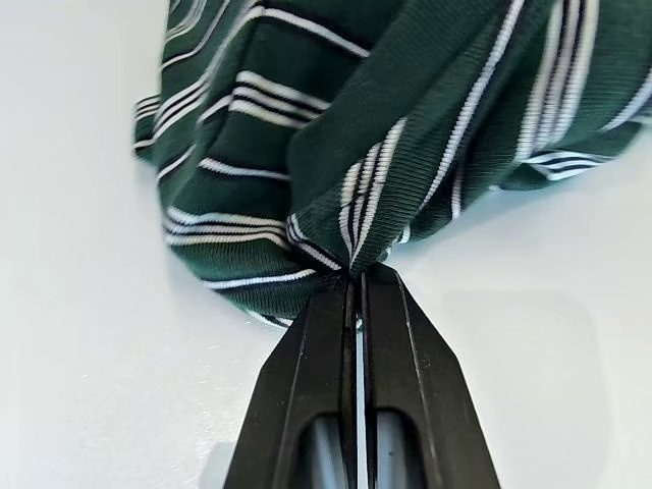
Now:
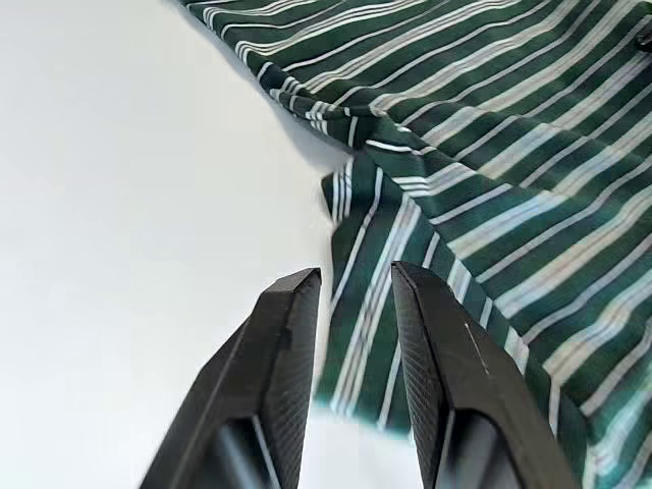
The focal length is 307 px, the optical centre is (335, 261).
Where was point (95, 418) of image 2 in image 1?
out of view
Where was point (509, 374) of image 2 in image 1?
on the gripper
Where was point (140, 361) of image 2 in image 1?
out of view
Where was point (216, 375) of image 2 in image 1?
on the gripper
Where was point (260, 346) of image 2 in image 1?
on the gripper
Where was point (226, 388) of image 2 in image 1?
on the gripper
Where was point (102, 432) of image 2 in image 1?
out of view
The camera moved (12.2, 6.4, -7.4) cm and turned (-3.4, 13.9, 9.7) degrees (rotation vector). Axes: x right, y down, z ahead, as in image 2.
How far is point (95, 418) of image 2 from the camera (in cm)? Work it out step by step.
In image 1: out of view, so can't triangulate
Depth by eye ≈ 16.0 cm
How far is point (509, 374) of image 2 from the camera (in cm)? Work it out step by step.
In image 1: it moves with the camera, so can't triangulate
Depth by eye ≈ 5.6 cm
